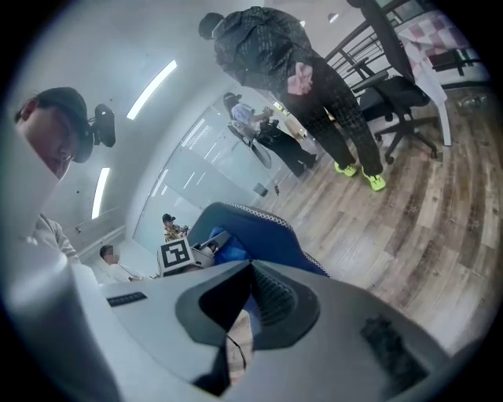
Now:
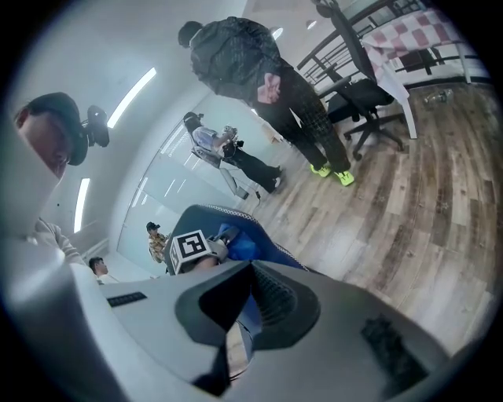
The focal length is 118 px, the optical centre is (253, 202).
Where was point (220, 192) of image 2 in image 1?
[239, 187]
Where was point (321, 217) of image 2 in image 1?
[348, 223]
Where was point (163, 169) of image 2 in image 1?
[183, 162]
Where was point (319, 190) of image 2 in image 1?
[346, 193]
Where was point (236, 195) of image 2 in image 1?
[255, 192]
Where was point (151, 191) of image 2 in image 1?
[170, 183]
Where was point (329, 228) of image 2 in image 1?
[355, 235]
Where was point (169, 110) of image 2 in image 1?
[190, 103]
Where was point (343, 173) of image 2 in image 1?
[375, 176]
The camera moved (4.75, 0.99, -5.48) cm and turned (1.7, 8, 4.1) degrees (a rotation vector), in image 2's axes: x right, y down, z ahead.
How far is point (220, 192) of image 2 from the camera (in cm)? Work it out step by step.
Same point in image 1: (239, 187)
Lens distortion: small
Without the rotation = (239, 187) rotated by (-1.7, -8, -4.1) degrees = (221, 192)
Shift in x = 221 − 220 = 1 px, too small to triangulate
Depth by eye ≈ 277.1 cm
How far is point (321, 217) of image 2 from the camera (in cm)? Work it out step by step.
Same point in image 1: (348, 223)
Lens distortion: too large to triangulate
Depth by eye ≈ 85.2 cm
